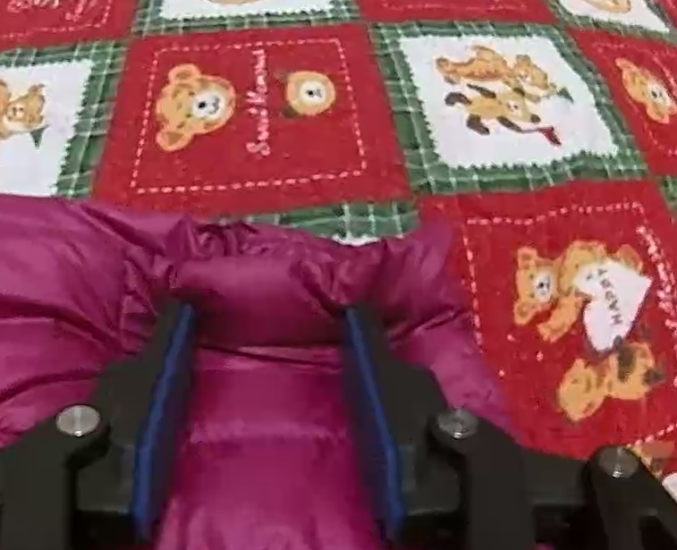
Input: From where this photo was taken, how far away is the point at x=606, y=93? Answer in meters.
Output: Looks like 0.193 meters.
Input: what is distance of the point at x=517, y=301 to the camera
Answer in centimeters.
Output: The depth is 13.9 centimeters.
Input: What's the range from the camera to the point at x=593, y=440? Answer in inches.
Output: The depth is 4.7 inches.
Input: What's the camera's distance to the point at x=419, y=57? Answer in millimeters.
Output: Maybe 191 millimeters.
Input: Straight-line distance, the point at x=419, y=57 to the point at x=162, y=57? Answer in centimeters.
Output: My estimate is 9.4 centimeters.
